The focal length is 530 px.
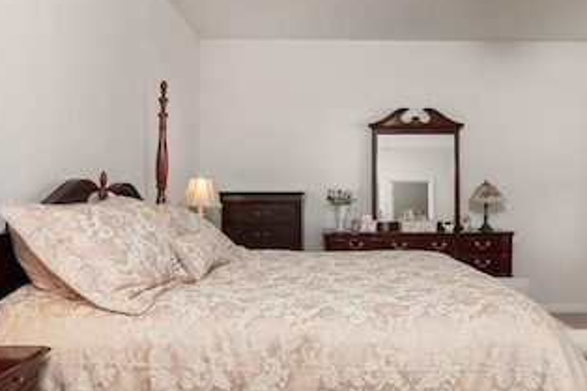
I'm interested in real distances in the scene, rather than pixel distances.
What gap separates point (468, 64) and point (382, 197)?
157cm

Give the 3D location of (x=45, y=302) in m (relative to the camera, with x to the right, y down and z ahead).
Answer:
(-0.80, 0.35, 1.81)

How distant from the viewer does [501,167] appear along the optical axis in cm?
515

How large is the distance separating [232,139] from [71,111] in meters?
2.56

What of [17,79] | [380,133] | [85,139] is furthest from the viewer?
[380,133]

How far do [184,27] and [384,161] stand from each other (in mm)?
2137

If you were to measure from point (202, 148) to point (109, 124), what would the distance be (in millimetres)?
2127

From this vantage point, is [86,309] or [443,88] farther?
[443,88]

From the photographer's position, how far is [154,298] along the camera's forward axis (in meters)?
1.83

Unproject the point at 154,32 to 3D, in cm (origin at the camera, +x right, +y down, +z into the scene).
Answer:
(-97, -114, 403)

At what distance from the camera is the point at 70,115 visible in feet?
9.21

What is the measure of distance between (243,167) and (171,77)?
4.02 ft

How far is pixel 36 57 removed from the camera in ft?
8.29

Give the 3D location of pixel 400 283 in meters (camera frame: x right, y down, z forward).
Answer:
(0.44, 0.36, 2.09)

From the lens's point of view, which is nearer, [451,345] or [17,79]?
[451,345]

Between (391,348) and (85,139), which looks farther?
(85,139)

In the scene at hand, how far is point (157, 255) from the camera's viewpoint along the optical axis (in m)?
2.03

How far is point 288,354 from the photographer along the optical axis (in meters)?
1.60

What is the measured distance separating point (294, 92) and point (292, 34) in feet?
1.74

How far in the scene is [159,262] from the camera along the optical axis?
2.01m

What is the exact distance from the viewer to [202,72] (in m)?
5.36

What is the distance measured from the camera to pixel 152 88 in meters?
3.94

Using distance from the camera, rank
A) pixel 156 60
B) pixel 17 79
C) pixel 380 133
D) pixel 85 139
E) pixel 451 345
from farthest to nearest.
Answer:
1. pixel 380 133
2. pixel 156 60
3. pixel 85 139
4. pixel 17 79
5. pixel 451 345
